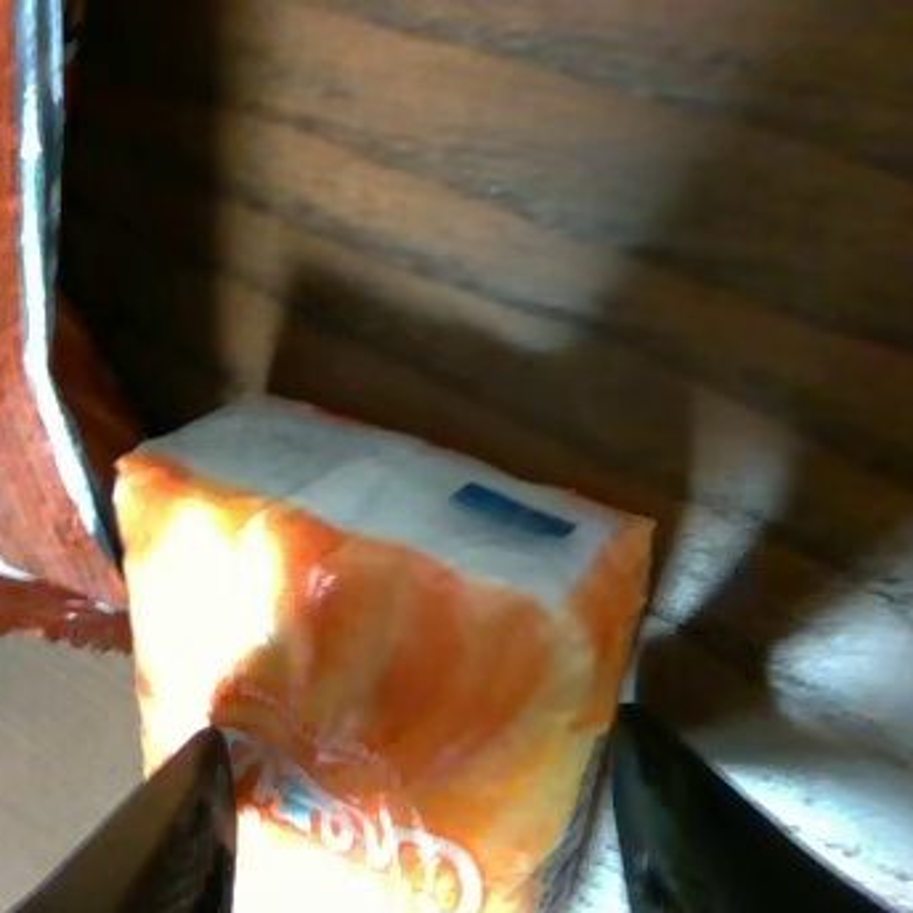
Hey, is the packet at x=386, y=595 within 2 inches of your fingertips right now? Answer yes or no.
Yes.
